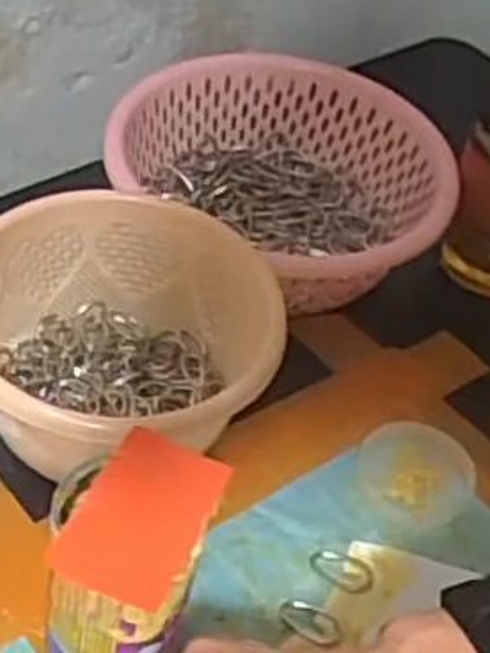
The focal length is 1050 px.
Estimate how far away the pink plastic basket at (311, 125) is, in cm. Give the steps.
Endpoints: (158, 71), (418, 255)
Physical size ≈ 21.7 cm
Apparent size = √((418 - 158)² + (255 - 71)²) = 319 px
Distance = focal length × physical size / apparent size = 1050 × 21.7 / 319 = 71.4 cm
